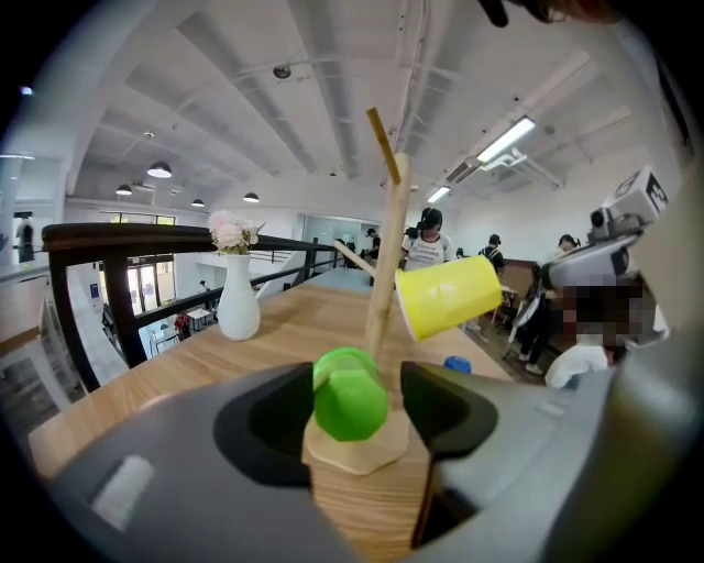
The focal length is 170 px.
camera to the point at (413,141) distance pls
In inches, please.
around 109.9 in

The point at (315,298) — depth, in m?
around 0.756 m

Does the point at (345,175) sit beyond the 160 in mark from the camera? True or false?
true

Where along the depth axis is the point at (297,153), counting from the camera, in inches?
around 157.0 in

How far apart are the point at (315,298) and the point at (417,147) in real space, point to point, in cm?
around 404.2 cm

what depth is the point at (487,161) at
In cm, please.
around 191.5 cm

